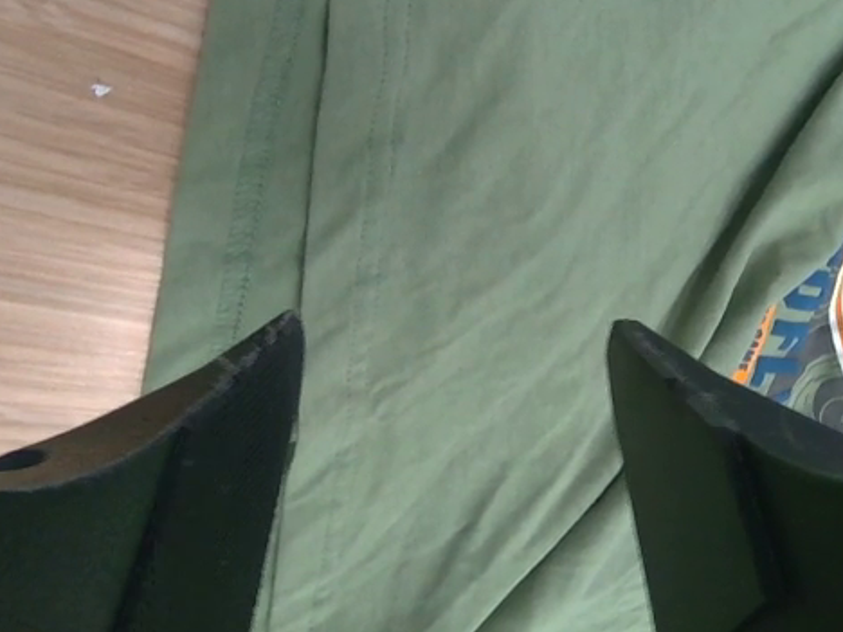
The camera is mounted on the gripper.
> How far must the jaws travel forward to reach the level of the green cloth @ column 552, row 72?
~4 inches
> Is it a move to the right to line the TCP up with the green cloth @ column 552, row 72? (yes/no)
yes
